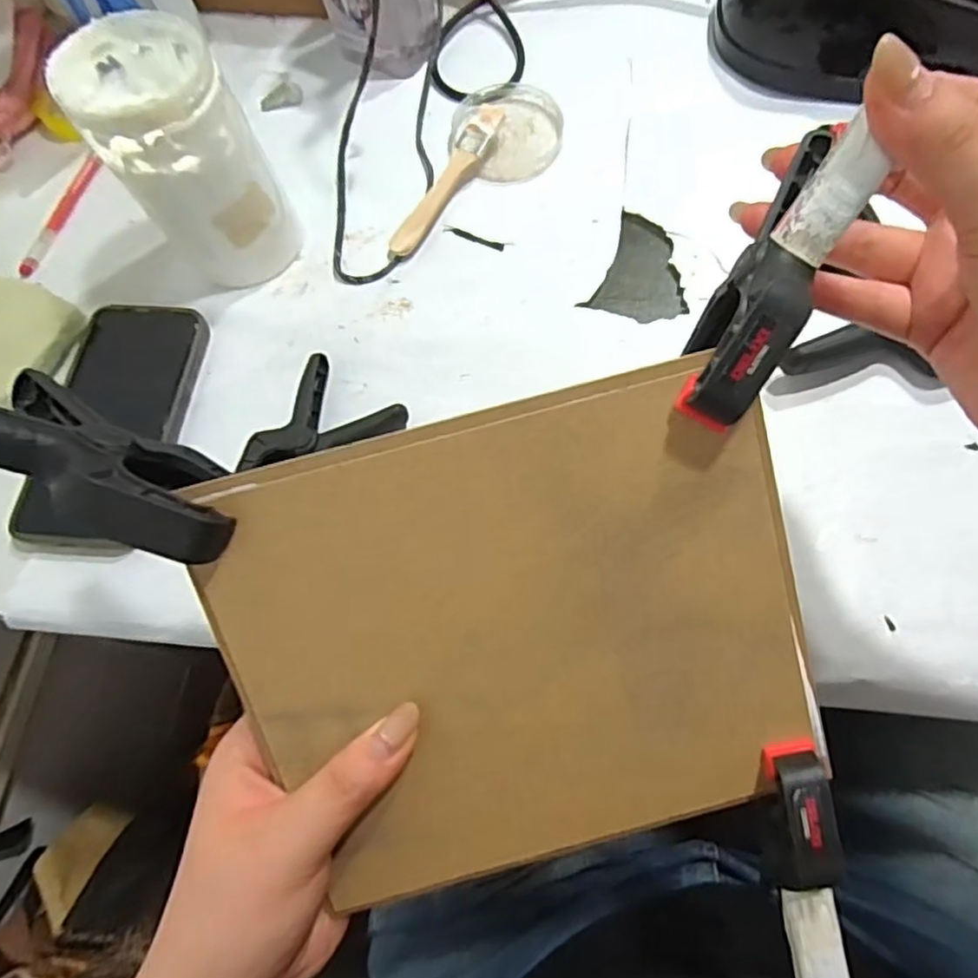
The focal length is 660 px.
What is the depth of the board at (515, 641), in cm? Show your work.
Opposite edges: (233, 687), (789, 544)
True size across the view ≈ 21.5 cm
Size in the image = sqrt((789 - 233)^2 + (687 - 544)^2) = 574 px
Distance from the camera = focal length * true size / size in the image = 660 * 21.5 / 574 = 24.7 cm
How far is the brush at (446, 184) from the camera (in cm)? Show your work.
Opposite edges: (496, 107), (397, 263)
True size across the view ≈ 13.4 cm
Size in the image = sqrt((496 - 397)^2 + (263 - 107)^2) = 185 px
Distance from the camera = focal length * true size / size in the image = 660 * 13.4 / 185 = 47.8 cm
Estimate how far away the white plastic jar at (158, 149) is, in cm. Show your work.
Opposite edges: (93, 19), (285, 271)
True size across the view ≈ 19.9 cm
Size in the image = sqrt((285 - 93)^2 + (271 - 19)^2) = 317 px
Distance from the camera = focal length * true size / size in the image = 660 * 19.9 / 317 = 41.4 cm
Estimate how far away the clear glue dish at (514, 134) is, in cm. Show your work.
Opposite edges: (448, 139), (562, 139)
True size across the view ≈ 8.8 cm
Size in the image = 562 - 448 = 114 px
Distance from the camera = focal length * true size / size in the image = 660 * 8.8 / 114 = 50.9 cm
